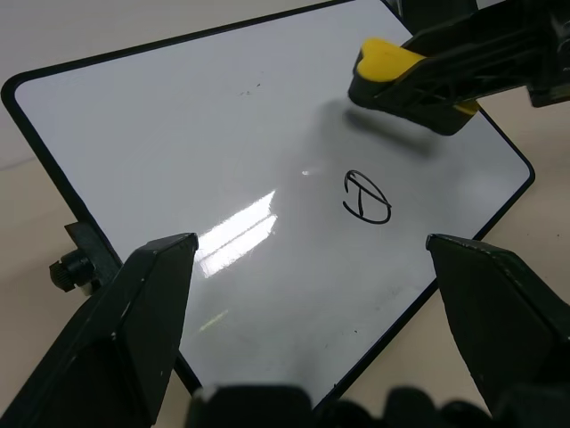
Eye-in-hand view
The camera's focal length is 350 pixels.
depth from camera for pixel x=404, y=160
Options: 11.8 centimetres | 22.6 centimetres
22.6 centimetres
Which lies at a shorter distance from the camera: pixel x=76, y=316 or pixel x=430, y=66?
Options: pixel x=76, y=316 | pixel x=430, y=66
pixel x=76, y=316
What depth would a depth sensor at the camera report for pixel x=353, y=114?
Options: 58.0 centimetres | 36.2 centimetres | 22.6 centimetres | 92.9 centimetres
22.6 centimetres
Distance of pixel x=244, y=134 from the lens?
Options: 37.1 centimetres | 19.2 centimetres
19.2 centimetres
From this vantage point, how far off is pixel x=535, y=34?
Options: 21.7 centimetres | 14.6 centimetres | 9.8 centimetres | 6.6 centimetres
14.6 centimetres
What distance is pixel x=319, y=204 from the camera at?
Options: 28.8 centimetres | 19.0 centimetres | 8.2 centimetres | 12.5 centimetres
19.0 centimetres
